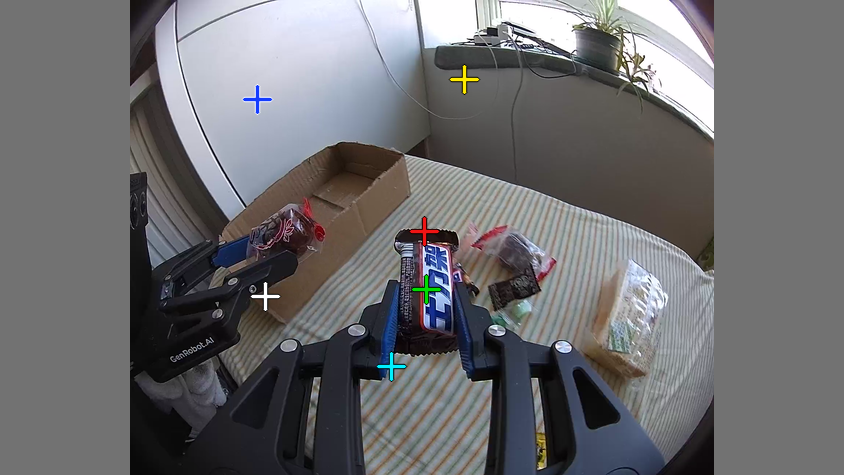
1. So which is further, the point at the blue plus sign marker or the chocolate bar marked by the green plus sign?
point at the blue plus sign marker
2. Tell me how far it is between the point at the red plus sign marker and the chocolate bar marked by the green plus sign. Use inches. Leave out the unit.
1.7
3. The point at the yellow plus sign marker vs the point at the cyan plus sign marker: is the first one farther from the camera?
Yes
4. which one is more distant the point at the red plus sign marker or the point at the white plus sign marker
point at the white plus sign marker
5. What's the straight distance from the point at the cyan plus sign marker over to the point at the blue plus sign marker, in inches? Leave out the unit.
16.8
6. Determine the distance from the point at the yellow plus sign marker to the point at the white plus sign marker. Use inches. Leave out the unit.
26.3
